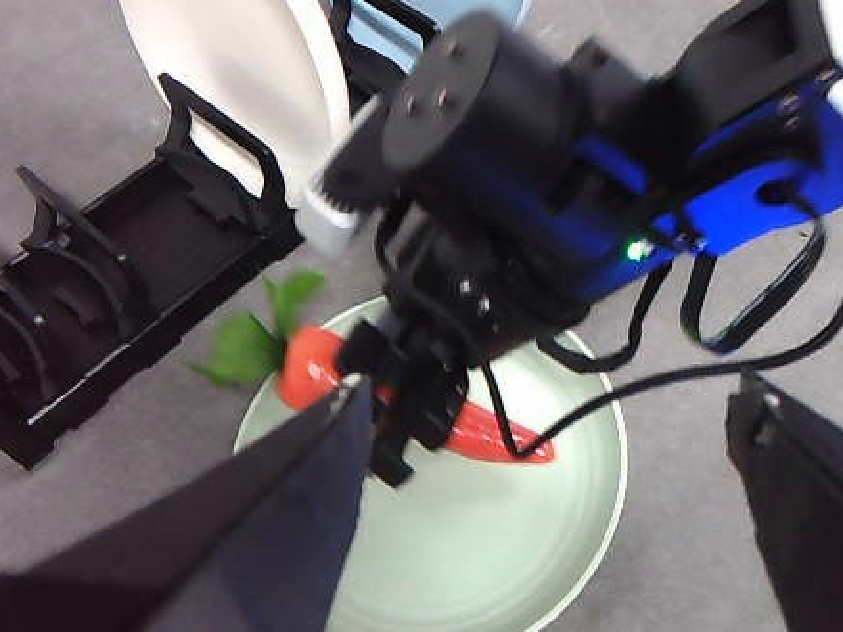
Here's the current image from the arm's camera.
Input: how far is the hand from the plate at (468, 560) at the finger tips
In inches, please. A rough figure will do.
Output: 13 inches, roughly.
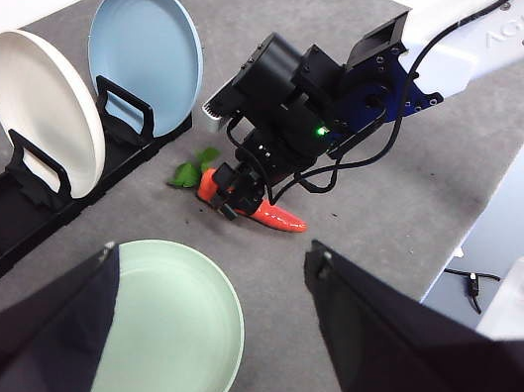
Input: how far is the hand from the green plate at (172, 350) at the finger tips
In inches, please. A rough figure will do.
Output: 14 inches, roughly.
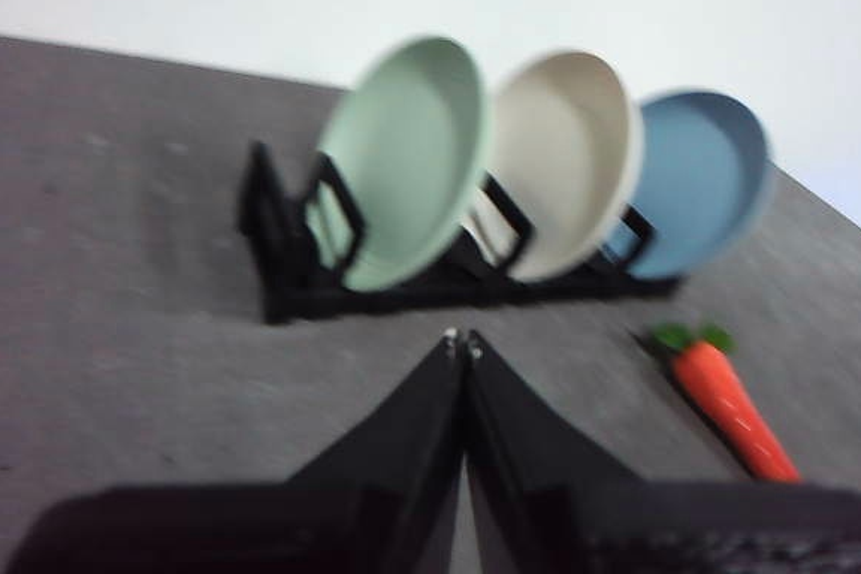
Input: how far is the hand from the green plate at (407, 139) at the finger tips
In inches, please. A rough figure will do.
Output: 16 inches, roughly.
